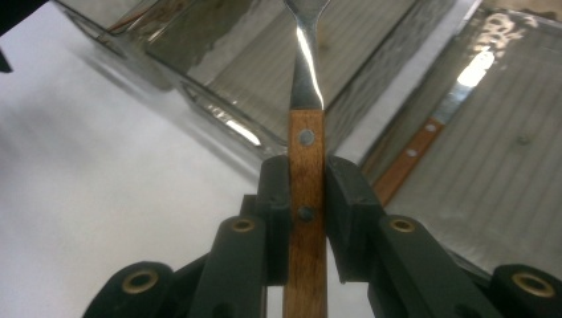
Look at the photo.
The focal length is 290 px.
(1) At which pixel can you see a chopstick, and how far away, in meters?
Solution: not in view
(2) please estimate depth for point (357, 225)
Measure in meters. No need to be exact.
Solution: 0.07
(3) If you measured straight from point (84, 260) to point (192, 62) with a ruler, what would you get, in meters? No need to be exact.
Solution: 0.19
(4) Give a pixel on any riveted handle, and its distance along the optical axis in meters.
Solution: (305, 199), 0.09 m
